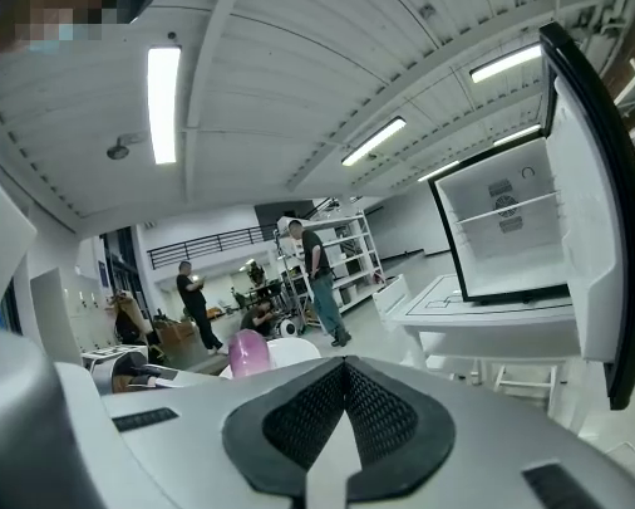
Prompt: How far away from the viewer does the fridge @ (x=510, y=240) sit? A rough figure will do. Say it as you would aloud. Answer 'null' if you can't see it.
Response: fifty-one centimetres

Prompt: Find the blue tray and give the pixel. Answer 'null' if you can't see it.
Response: null

Prompt: For my depth test, please say which of the surface at (x=299, y=324) and the surface at (x=320, y=157) is the farther object.
Response: the surface at (x=299, y=324)

Prompt: Find the depth of the surface at (x=329, y=273). A rough figure will do. Say it as you would aloud.
Response: two hundred forty-five centimetres

